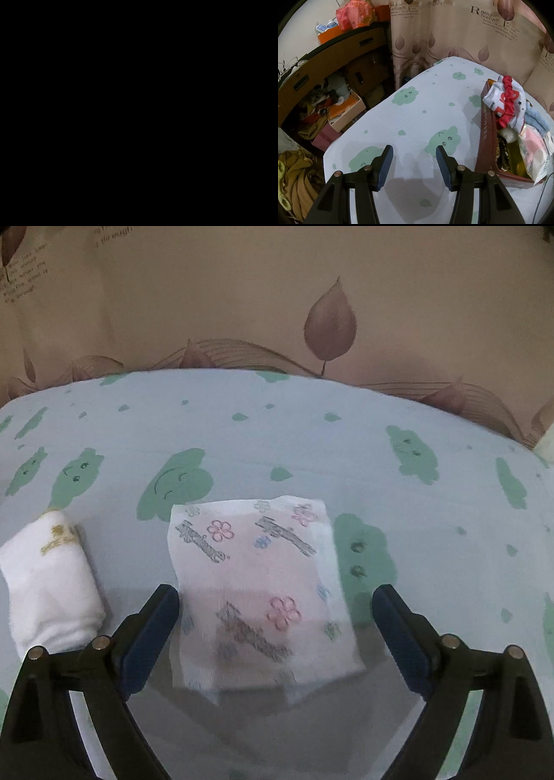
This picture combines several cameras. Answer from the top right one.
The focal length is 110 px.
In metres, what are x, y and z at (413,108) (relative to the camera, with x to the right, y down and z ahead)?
(-0.001, -0.021, 0.207)

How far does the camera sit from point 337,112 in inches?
22.41

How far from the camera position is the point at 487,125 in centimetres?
14.7

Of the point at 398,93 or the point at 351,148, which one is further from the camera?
the point at 398,93

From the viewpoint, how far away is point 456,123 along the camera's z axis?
183 mm

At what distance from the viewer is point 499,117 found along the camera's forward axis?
12.4 cm

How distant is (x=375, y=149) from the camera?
5.99 inches

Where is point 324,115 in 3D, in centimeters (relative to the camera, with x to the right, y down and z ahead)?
(-59.3, -2.4, 52.0)

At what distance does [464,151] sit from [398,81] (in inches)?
23.25

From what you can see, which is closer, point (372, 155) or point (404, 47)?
point (372, 155)

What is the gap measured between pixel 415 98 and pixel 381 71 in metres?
0.60

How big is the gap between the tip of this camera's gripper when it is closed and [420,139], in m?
0.04

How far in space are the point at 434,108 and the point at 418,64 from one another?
524mm

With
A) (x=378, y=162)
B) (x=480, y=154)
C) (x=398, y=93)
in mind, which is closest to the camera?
(x=378, y=162)

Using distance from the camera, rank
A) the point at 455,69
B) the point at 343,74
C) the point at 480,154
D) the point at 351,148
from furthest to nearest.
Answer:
the point at 343,74, the point at 455,69, the point at 351,148, the point at 480,154

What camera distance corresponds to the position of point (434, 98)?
0.732 ft

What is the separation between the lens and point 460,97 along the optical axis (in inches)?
8.97

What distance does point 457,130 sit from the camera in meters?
0.17

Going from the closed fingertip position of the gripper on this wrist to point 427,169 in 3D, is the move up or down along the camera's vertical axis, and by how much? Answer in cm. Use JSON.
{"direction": "down", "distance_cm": 3.6}

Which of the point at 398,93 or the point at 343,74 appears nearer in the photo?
the point at 398,93

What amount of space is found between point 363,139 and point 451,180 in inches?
5.93

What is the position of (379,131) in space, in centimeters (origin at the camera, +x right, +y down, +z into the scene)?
(-5.9, 2.1, 17.5)

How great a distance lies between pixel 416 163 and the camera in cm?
14.2

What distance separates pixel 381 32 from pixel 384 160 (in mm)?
712

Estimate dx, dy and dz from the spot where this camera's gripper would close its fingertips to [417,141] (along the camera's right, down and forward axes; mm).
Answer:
(6, 2, 34)

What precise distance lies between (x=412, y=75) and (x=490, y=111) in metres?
0.60

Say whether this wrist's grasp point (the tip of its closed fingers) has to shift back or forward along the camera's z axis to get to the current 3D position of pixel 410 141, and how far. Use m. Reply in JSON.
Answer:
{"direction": "forward", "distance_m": 0.035}
